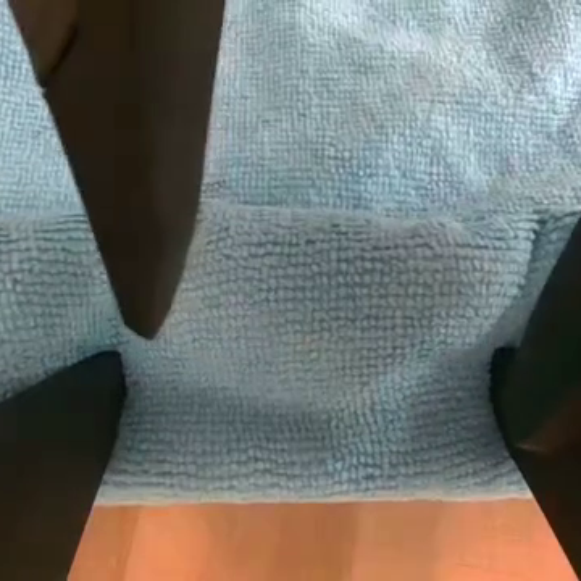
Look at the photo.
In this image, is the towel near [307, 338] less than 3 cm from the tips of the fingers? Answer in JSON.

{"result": true}

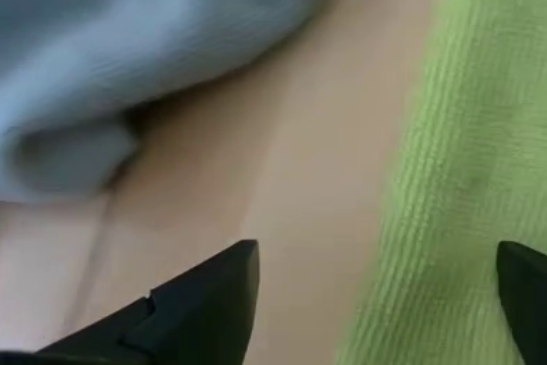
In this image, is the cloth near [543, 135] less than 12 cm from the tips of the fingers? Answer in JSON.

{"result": true}

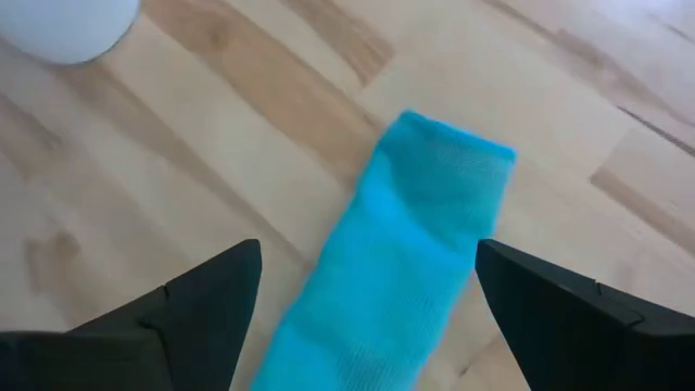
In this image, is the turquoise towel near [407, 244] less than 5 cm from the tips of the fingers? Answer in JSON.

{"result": false}

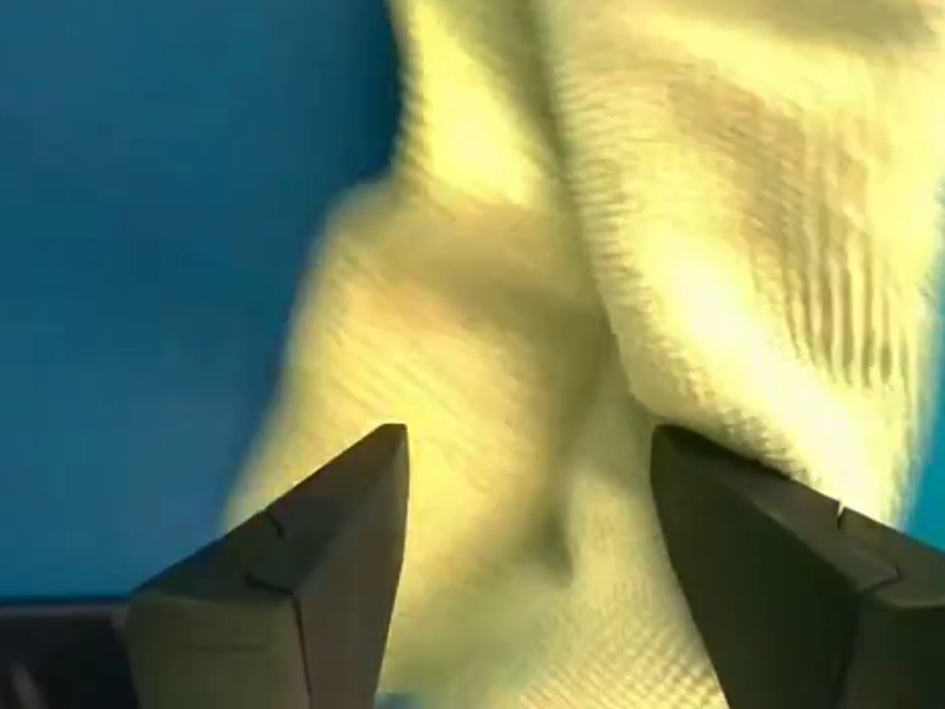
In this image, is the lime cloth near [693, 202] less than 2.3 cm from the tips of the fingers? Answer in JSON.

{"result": false}

